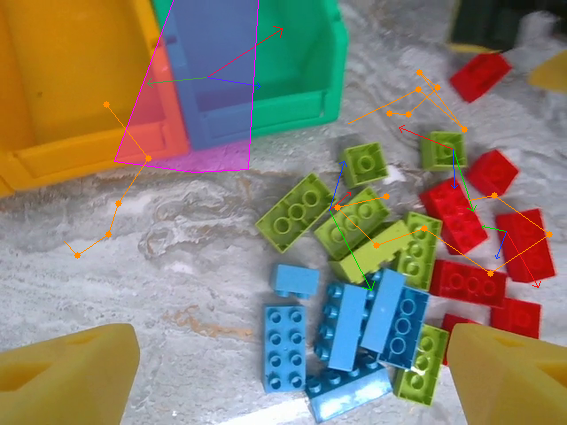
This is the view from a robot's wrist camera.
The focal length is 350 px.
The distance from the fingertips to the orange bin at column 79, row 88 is 27.9 centimeters.
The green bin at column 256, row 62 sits 27.1 centimeters from the gripper's fingertips.
